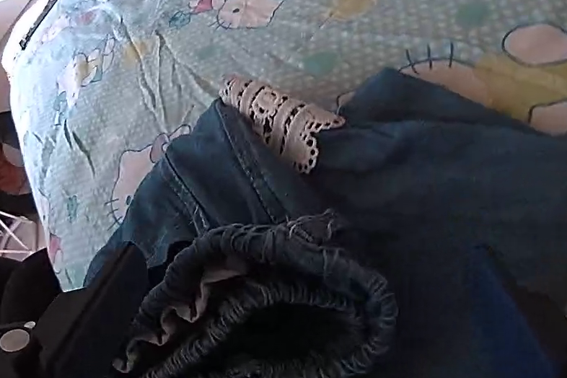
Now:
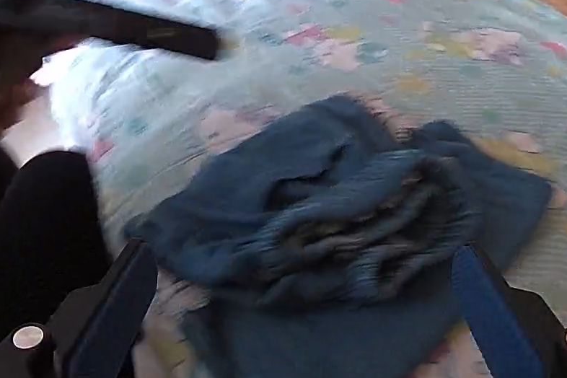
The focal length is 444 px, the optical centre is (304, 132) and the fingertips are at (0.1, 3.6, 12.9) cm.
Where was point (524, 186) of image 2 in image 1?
[544, 171]
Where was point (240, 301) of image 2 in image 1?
out of view
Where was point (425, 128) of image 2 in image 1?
[360, 98]
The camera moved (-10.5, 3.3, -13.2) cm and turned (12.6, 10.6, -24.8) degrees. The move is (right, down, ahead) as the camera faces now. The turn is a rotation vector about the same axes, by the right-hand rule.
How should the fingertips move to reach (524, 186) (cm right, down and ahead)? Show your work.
In image 1: (544, 171)
Lens distortion: significant, but it mostly cancels in the depth
Corrected for the turn = (544, 171) rotated by (-12.6, -10.6, 24.8) degrees = (403, 345)
Parallax in y = 345 - 186 = 159 px
Pixels from centre = 345 - 132 = 213 px
Depth = (focal length * move down - pixels from centre * move ahead) / parallax = (444 * 3.3 - 213 * (-13.2)) / 159 = (1465.2 - (-2811.6)) / 159 = 4276.8 / 159 = 26.9 cm
Right of the camera: about 14.7 cm
Down from the camera: about 3.6 cm
Offset = (right, down, depth) - fingertips = (14.7, 3.6, 26.9) - (0.1, 3.6, 12.9) = (14.6, 0.0, 14.0) cm
Between the fingers? no
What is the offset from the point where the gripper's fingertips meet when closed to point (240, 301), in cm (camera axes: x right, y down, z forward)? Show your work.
In image 1: out of view, so can't triangulate
Depth by eye: about 24.2 cm
Right of the camera: about -3.7 cm
Down from the camera: about 9.8 cm
Offset = (right, down, depth) - fingertips = (-3.7, 9.8, 24.2) - (0.1, 3.6, 12.9) = (-3.8, 6.2, 11.3) cm
Between the fingers? no
